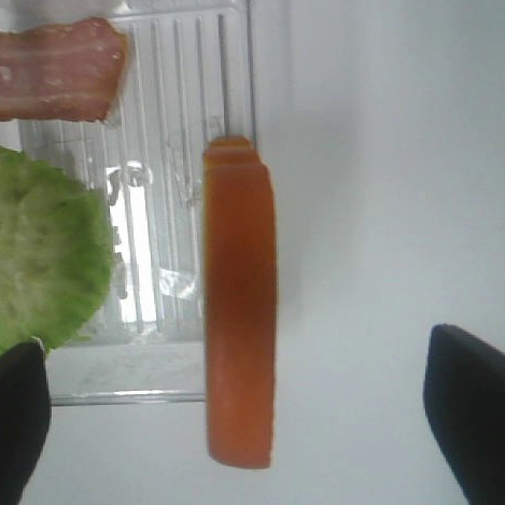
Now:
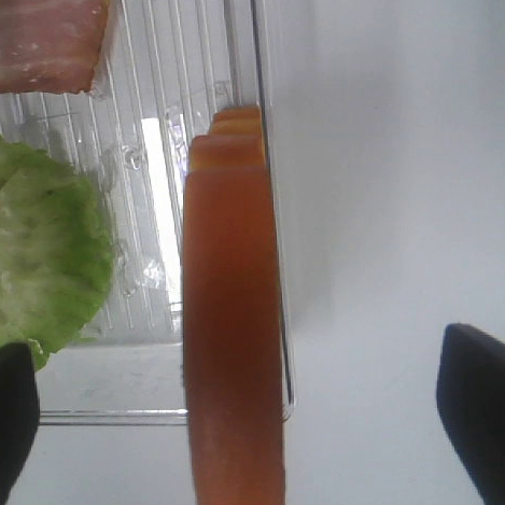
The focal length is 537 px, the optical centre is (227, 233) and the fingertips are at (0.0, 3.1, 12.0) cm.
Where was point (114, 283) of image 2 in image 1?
[111, 288]
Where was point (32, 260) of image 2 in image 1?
[42, 263]
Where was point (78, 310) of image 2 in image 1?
[78, 310]
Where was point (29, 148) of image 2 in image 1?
[48, 165]
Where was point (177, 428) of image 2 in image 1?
[167, 404]
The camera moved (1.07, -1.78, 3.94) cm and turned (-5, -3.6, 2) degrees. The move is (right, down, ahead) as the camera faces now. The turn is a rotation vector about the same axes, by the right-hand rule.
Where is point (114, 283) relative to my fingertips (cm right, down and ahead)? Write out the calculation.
In image 1: (111, 288)
Lens distortion: small
Without the rotation = (111, 288) rotated by (5, 3.6, -2) degrees = (148, 244)
Disparity in y = 244 - 283 = -39 px
Pixels from centre = 244 - 233 = 11 px
Depth = (focal length * move down - pixels from centre * move ahead) / disparity = (537 * (-1.78) - 11 * 3.94) / (-39) = (-955.86 - 43.34) / (-39) = -999.2 / (-39) = 25.6 cm
Right of the camera = (x - centre x) * depth / focal length = (114 - 227) * 25.6 / 537 = -5.4 cm
Down from the camera = (y - centre y) * depth / focal length = (283 - 233) * 25.6 / 537 = 2.4 cm
Offset = (right, down, depth) - fingertips = (-5.4, 2.4, 25.6) - (0.0, 3.1, 12.0) = (-5.4, -0.7, 13.6) cm
Would closing now pinch that exact spot? no
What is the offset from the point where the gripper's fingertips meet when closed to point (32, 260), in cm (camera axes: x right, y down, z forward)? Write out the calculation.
In image 1: (42, 263)
Lens distortion: small
Without the rotation = (42, 263) rotated by (5, 3.6, -2) degrees = (80, 222)
Disparity in x = 80 - 32 = 48 px
Pixels from centre = 80 - 227 = -147 px
Depth = (focal length * move right - pixels from centre * move ahead) / disparity = (537 * 1.07 - (-147) * 3.94) / 48 = (574.59 - (-579.18)) / 48 = 1153.77 / 48 = 24.0 cm
Right of the camera = (x - centre x) * depth / focal length = (32 - 227) * 24.0 / 537 = -8.7 cm
Down from the camera = (y - centre y) * depth / focal length = (260 - 233) * 24.0 / 537 = 1.2 cm
Offset = (right, down, depth) - fingertips = (-8.7, 1.2, 24.0) - (0.0, 3.1, 12.0) = (-8.7, -1.9, 12.0) cm
Would closing now pinch that exact spot? no
